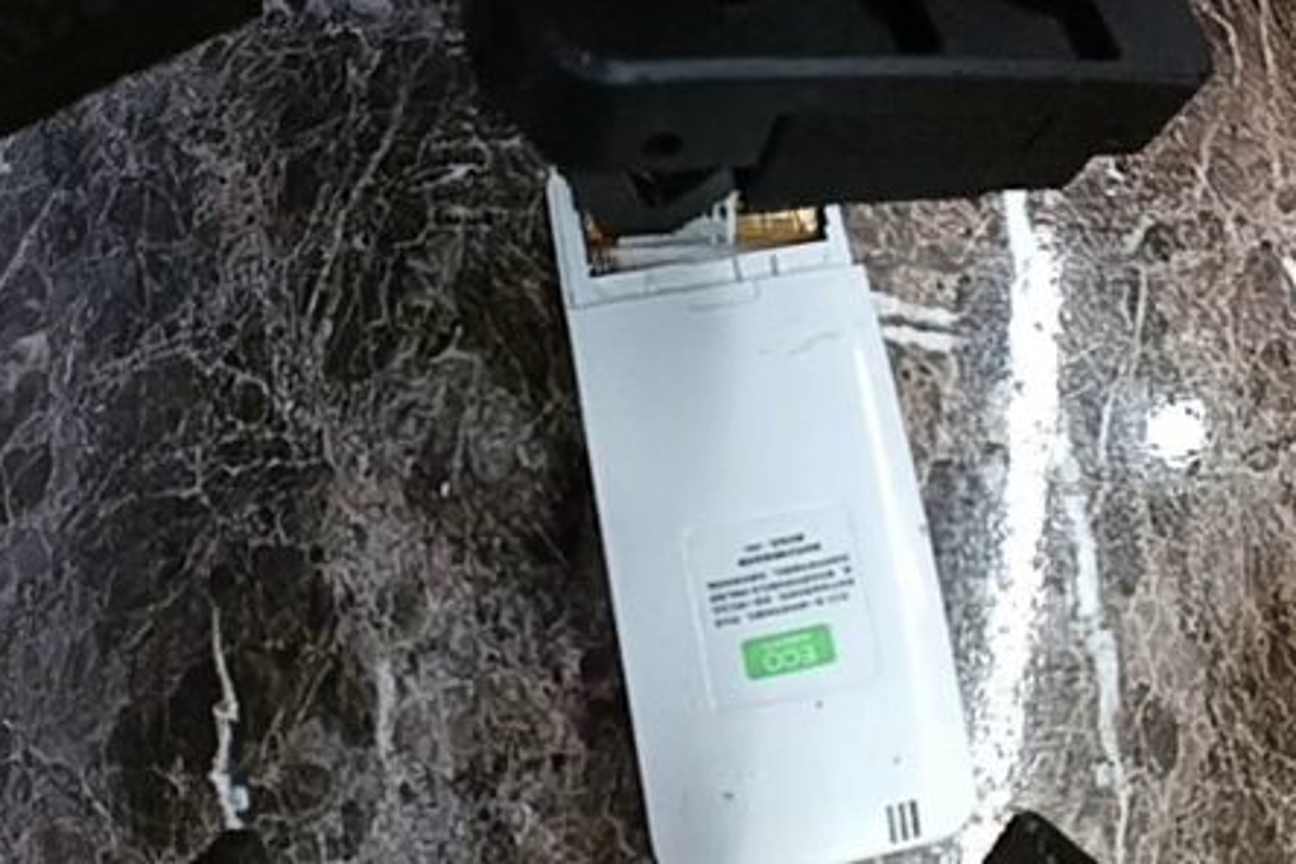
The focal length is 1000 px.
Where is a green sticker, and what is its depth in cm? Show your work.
Pixel: (807, 649)
Endpoints: (744, 662), (833, 644)
Apparent size = √((833 - 744)² + (662 - 644)²) = 91 px
Actual size ≈ 1.5 cm
Depth = focal length × actual size / apparent size = 1000 × 1.5 / 91 = 16.5 cm
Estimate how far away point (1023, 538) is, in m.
0.18
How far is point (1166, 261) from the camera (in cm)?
19.3
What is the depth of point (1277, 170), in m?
0.20
